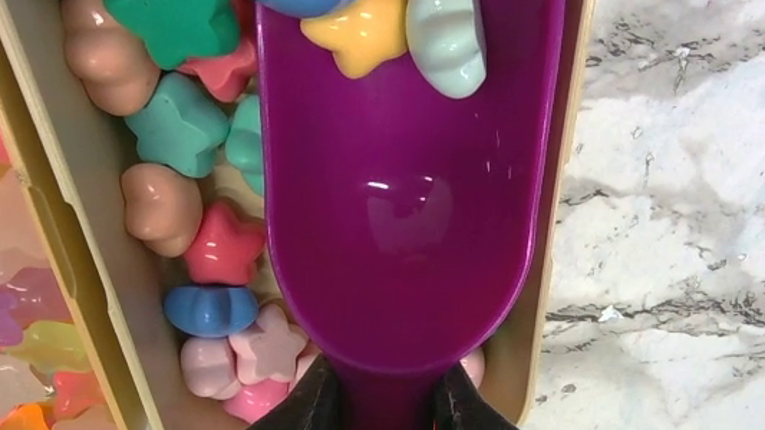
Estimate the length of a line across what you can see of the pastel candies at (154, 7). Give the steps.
True span ≈ 2.2 cm
Opposite edges: (106, 7), (233, 7)
Apparent span = 233 - 106 = 127 px
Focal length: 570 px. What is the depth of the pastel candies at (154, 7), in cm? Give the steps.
Depth = focal length * true span / apparent span = 570 * 2.2 / 127 = 9.9 cm
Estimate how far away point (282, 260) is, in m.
0.126
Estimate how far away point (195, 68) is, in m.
0.117
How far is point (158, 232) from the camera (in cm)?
13.0
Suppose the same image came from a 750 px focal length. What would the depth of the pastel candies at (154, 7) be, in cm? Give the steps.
Depth = focal length * true span / apparent span = 750 * 2.2 / 127 = 13.0 cm
